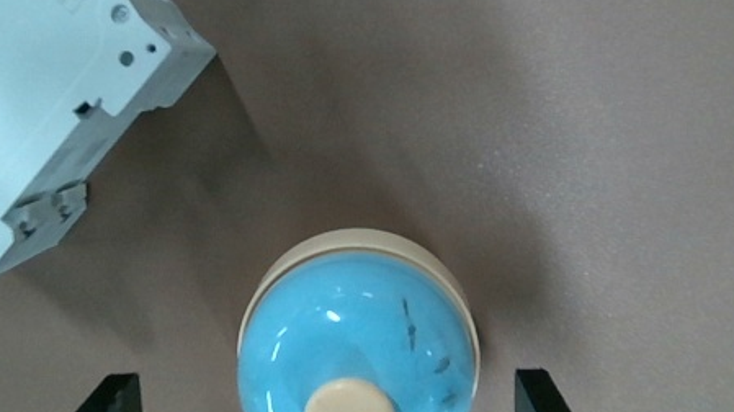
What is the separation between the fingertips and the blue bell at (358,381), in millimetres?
The fingertips are 33 mm from the blue bell at (358,381).
